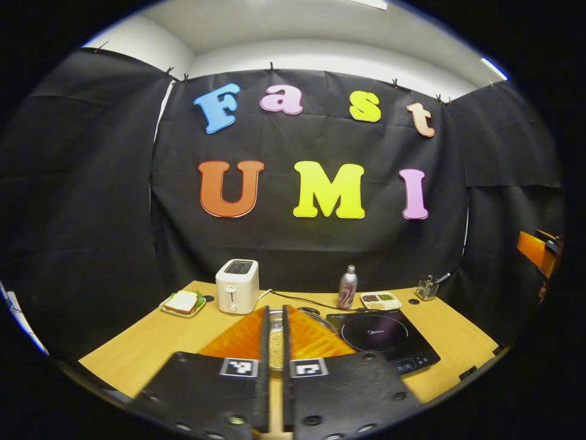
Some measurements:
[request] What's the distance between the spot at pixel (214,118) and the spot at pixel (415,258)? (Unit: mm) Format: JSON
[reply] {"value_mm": 1331}
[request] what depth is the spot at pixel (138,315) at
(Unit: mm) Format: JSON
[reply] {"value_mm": 634}
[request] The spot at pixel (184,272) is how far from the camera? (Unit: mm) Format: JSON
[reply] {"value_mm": 837}
